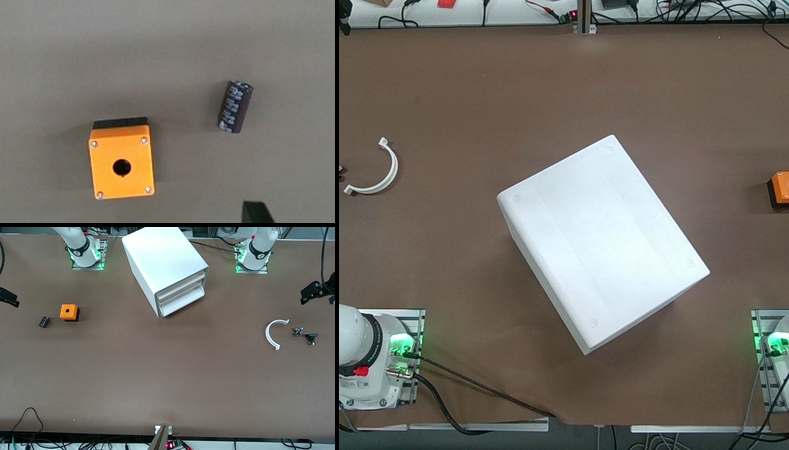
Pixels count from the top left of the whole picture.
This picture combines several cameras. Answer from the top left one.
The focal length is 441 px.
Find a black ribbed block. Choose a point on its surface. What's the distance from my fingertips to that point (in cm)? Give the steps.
Where the fingertips would meet: at (117, 212), depth ≈ 16.4 cm
Black ribbed block: at (235, 107), depth ≈ 54.5 cm
Ahead = object depth − fingertip depth = 54.5 − 16.4 = 38.1 cm
Right of the fingertips ≈ 12.2 cm
Down from the fingertips ≈ 0.9 cm
Total distance = √(ahead² + right² + down²) = √(38.1² + 12.2² + 0.9²) = 40.0 cm
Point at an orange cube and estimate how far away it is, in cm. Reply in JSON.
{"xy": [122, 164], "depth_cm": 53.1}
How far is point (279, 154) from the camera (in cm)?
58.4
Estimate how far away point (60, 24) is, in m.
0.543
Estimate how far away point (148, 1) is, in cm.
54.0
